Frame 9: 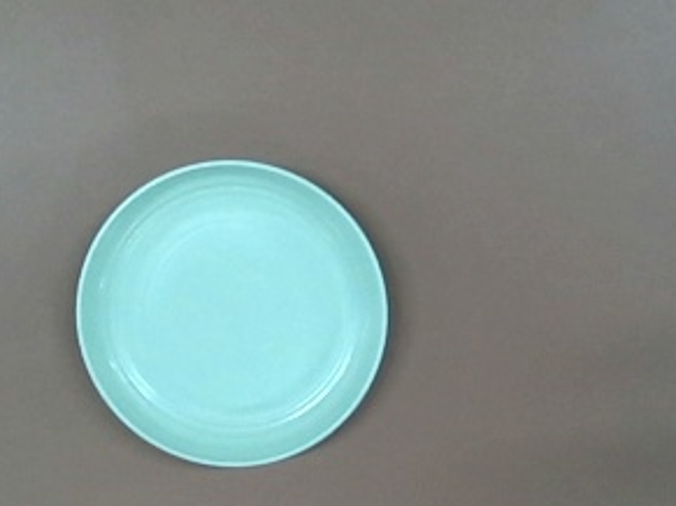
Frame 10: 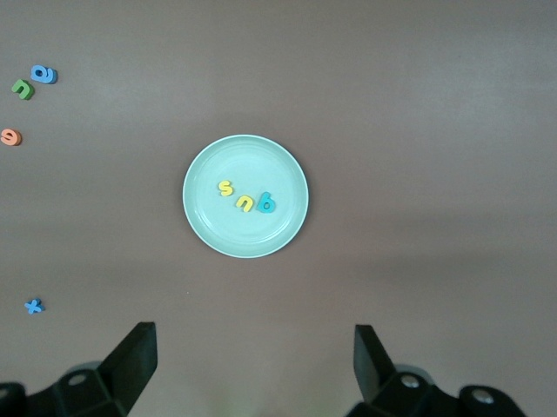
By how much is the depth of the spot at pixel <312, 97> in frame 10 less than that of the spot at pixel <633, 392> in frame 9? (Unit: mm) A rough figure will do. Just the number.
85
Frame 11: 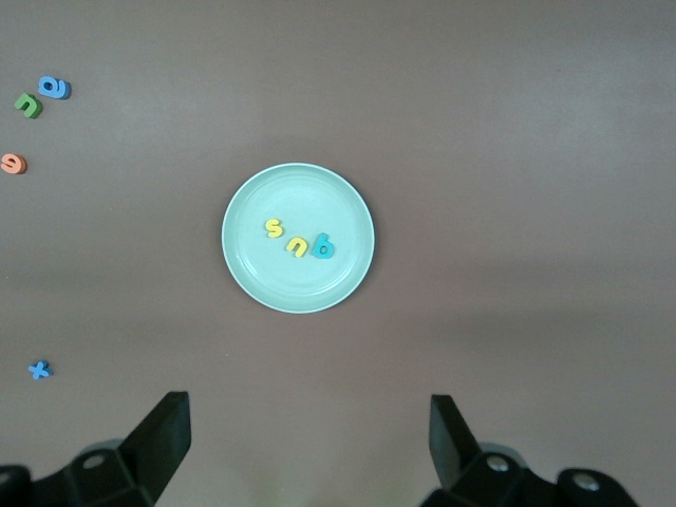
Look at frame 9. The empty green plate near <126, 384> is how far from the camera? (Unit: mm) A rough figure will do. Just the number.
589
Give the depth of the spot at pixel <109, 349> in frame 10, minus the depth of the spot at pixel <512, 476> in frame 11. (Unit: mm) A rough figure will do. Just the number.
523
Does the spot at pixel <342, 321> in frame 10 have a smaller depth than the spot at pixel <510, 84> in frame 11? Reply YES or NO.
NO
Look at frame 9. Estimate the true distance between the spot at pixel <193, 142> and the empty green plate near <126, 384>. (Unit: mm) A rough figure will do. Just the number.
165
